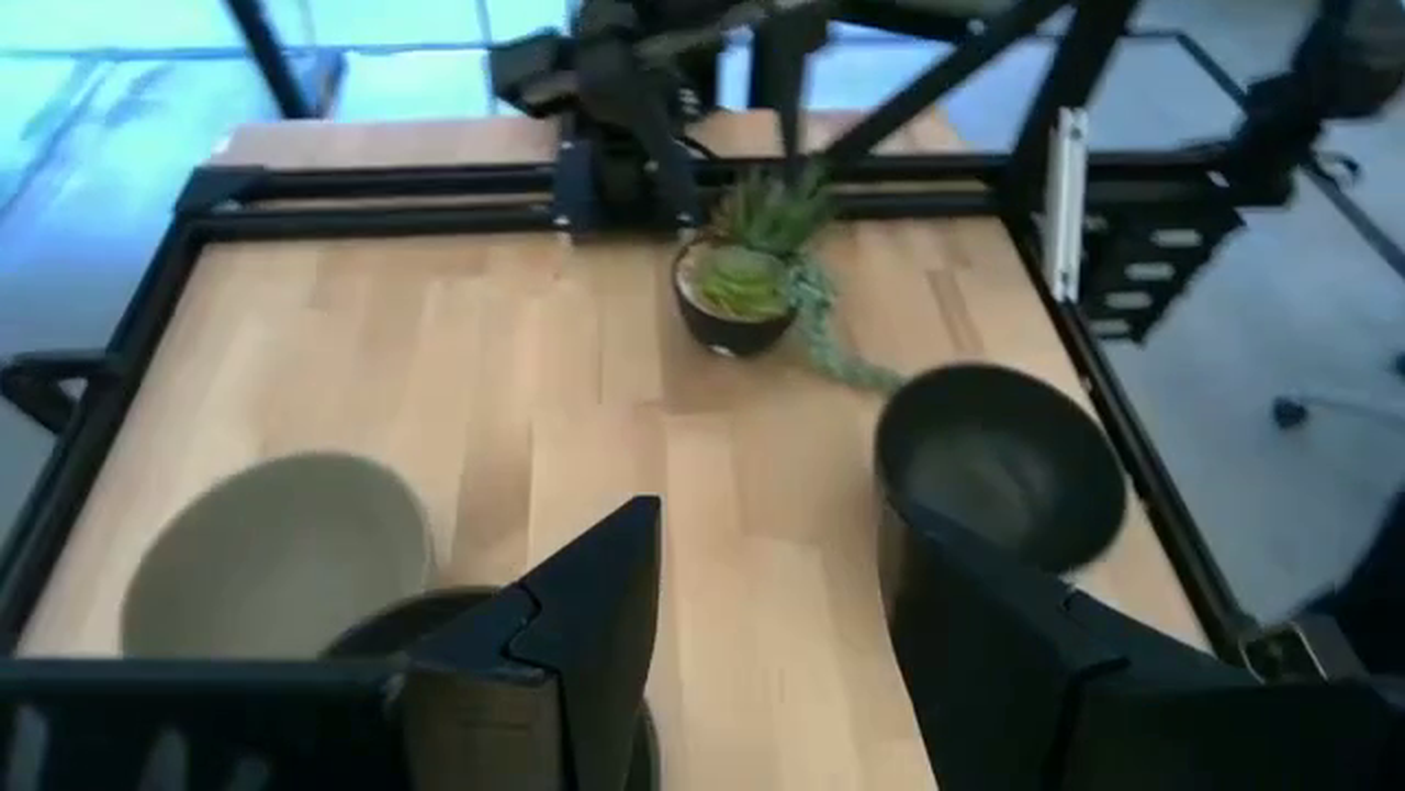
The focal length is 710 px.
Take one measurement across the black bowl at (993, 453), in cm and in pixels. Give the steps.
Actual size ≈ 15.1 cm
Edges: (880, 416), (1124, 504)
Apparent size = √((1124 - 880)² + (504 - 416)²) = 259 px
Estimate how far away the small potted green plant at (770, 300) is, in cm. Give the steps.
Actual size ≈ 10.9 cm
Edges: (690, 331), (828, 278)
Apparent size = √((828 - 690)² + (331 - 278)²) = 148 px
Depth = focal length × actual size / apparent size = 710 × 10.9 / 148 = 52.3 cm
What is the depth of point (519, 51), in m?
0.305
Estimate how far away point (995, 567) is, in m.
0.079
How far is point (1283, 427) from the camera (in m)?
1.588
